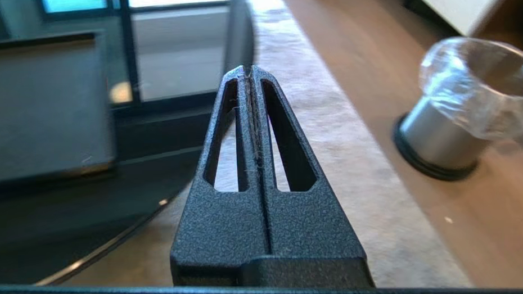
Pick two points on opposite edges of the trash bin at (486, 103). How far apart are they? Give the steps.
Physical size ~ 35.4 cm
Edges: (455, 180), (511, 46)
Size in the image = sqrt((511 - 455)**2 + (180 - 46)**2) = 145 px
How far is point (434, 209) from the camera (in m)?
0.903
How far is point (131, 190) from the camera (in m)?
0.381
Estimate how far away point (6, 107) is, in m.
0.437
